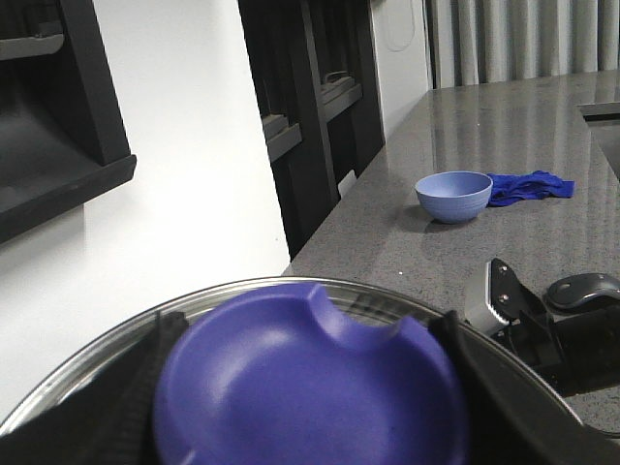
Judging by eye, point 595,53 is 223.7cm from the camera.
Judging by eye, point 534,253 is 79.5cm from the camera.
Judging by eye, point 56,121 is 40.2cm from the camera.
Judging by eye, point 359,355 is 9.1cm from the camera.
